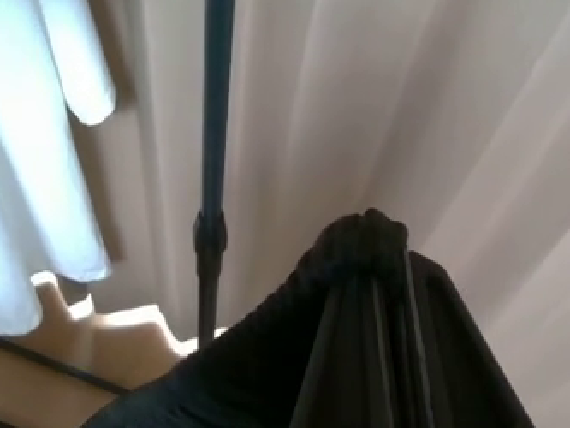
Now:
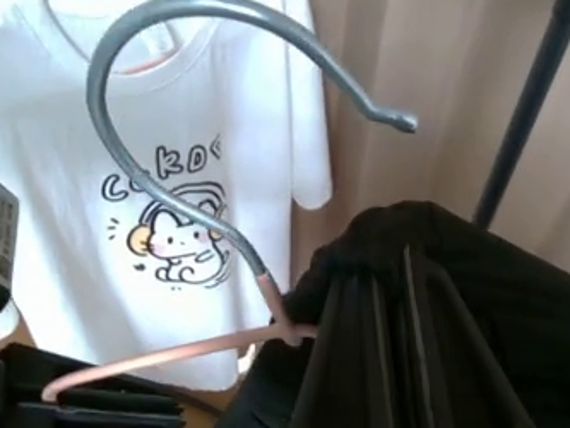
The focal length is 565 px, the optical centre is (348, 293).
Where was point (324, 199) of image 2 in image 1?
[106, 112]
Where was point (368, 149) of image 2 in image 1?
[152, 53]
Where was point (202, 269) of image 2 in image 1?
out of view
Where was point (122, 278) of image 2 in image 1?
out of view
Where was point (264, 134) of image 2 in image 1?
[2, 22]
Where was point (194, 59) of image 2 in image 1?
out of view
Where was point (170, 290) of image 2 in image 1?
out of view
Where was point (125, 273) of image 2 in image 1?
out of view
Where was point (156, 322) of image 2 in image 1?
out of view
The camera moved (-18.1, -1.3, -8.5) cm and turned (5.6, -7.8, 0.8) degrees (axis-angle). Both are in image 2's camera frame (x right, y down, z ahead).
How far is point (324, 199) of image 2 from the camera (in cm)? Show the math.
In image 1: (106, 112)
Lens distortion: small
With the camera's turn undone = (106, 112) rotated by (-5.6, 7.8, -0.8) degrees = (195, 181)
Parallax in x = 195 - 324 = -129 px
Pixels from centre = 195 - 348 = -153 px
Depth = (focal length * move right - pixels from centre * move ahead) / parallax = (565 * (-18.1) - (-153) * (-8.5)) / (-129) = (-10226.5 - 1300.5) / (-129) = -11527 / (-129) = 89.4 cm
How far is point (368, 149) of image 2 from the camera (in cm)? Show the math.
In image 1: (152, 53)
Lens distortion: small
With the camera's turn undone = (152, 53) rotated by (-5.6, 7.8, -0.8) degrees = (237, 125)
Parallax in x = 237 - 368 = -131 px
Pixels from centre = 237 - 348 = -111 px
Depth = (focal length * move right - pixels from centre * move ahead) / parallax = (565 * (-18.1) - (-111) * (-8.5)) / (-131) = (-10226.5 - 943.5) / (-131) = -11170 / (-131) = 85.3 cm
